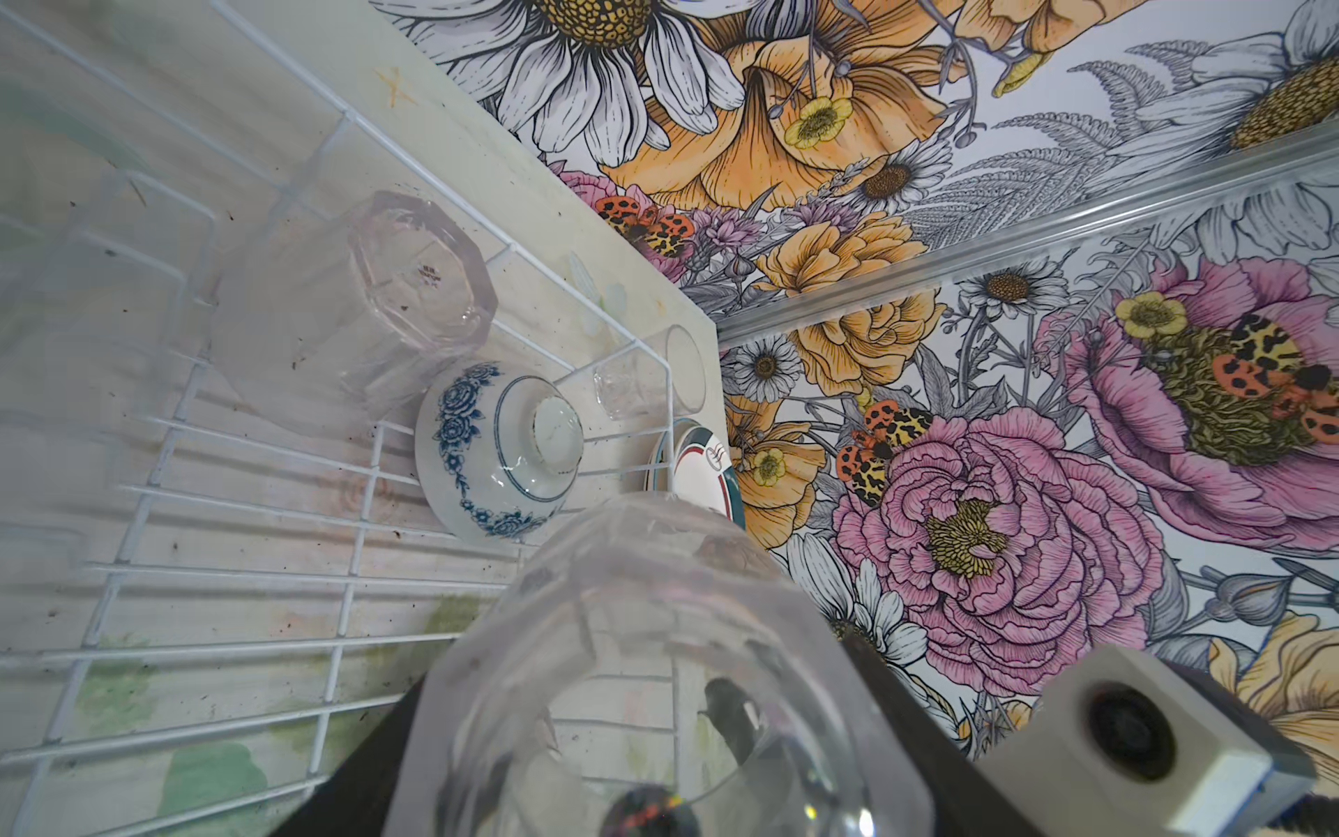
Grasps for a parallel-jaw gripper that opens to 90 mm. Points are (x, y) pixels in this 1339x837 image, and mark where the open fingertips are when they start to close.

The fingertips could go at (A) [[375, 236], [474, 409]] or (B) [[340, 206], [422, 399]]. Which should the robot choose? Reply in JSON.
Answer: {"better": "B", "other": "finger_hits_object"}

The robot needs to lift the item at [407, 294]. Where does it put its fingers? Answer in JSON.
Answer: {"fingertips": [[310, 201], [446, 397]]}

